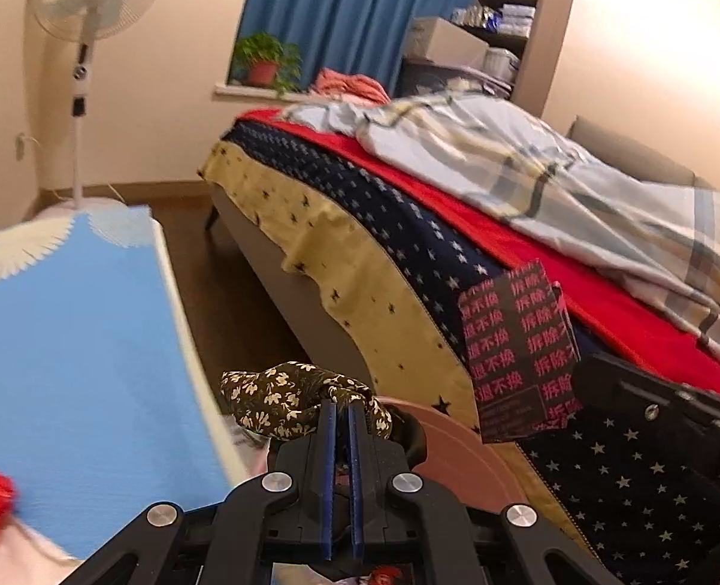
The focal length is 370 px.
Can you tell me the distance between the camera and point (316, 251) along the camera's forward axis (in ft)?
1.827

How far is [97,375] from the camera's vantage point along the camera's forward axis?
0.774 feet

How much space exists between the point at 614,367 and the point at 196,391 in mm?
262

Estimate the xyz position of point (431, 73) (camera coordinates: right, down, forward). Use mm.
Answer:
(482, -1450, 2101)

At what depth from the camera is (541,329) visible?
0.496 ft

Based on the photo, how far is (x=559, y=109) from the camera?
224.0cm

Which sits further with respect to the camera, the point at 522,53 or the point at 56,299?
the point at 522,53

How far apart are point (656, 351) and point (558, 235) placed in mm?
173

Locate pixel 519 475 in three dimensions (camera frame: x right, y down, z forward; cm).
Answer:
(15.5, 17.1, 29.7)

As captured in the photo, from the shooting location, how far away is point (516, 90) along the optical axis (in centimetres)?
210.8

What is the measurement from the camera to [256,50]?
1.407 m

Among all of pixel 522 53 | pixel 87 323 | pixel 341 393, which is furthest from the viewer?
pixel 522 53

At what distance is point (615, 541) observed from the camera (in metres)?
0.206

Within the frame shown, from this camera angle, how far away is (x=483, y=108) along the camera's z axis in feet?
2.056

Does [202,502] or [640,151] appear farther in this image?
[640,151]

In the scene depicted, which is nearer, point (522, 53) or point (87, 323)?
point (87, 323)

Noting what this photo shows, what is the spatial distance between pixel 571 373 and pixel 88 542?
0.268m

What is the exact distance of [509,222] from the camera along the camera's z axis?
0.404 m

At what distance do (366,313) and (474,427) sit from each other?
0.666 ft

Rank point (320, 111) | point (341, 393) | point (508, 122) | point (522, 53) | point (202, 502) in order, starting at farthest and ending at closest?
1. point (522, 53)
2. point (320, 111)
3. point (508, 122)
4. point (202, 502)
5. point (341, 393)

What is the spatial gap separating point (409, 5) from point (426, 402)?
266.2cm

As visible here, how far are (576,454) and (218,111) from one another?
161.3 centimetres

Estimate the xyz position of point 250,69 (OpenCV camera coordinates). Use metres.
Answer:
(-0.518, -1.099, 1.512)
